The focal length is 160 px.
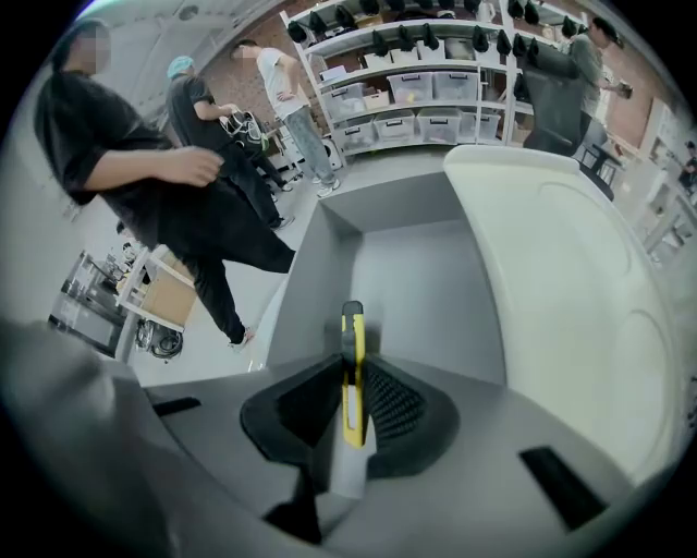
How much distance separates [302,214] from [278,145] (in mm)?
1850

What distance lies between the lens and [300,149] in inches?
50.85

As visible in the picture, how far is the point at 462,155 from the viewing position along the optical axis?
3.65 inches

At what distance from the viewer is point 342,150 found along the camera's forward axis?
179.6cm

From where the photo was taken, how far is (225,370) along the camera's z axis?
90.1cm

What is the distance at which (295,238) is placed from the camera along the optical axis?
1.38m

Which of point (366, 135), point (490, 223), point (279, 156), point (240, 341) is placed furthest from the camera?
point (279, 156)

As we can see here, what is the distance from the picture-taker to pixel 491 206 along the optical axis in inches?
2.97

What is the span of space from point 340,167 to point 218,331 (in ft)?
7.50

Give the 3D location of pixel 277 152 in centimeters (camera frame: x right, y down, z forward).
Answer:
(-138.5, -222.2, 239.2)

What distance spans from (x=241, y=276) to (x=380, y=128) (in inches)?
81.73

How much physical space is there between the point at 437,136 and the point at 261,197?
183.3 centimetres

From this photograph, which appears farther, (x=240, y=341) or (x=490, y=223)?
(x=240, y=341)

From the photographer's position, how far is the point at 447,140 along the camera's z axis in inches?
49.57

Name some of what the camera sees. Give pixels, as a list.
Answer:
- open grey box (430, 289)
- yellow utility knife (352, 375)

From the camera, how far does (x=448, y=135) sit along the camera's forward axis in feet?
3.97

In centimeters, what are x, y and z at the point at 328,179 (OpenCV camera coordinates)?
(-26.1, -98.3, 153.4)
